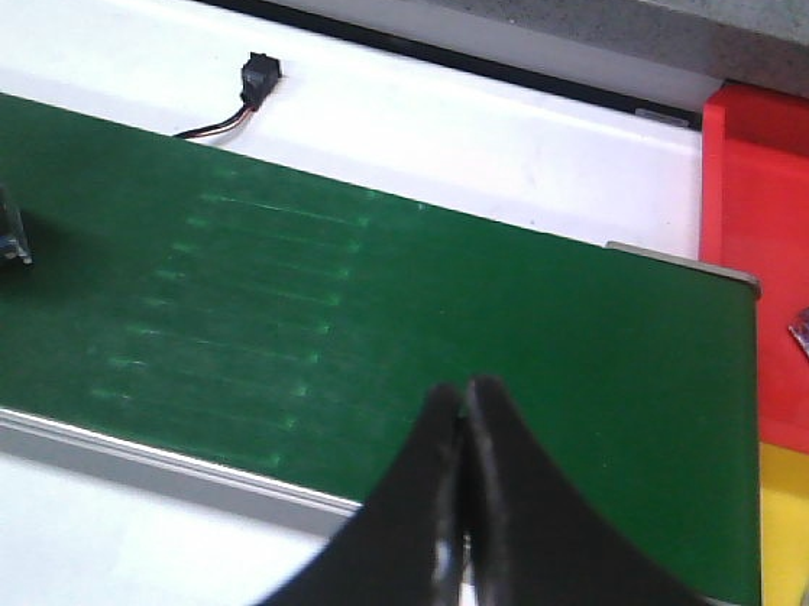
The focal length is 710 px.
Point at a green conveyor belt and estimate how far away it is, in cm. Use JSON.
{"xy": [226, 308], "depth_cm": 30.8}
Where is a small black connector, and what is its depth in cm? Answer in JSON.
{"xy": [262, 74], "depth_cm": 47.1}
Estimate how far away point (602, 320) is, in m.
0.329
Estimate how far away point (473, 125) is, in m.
0.483
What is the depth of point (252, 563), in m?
0.318
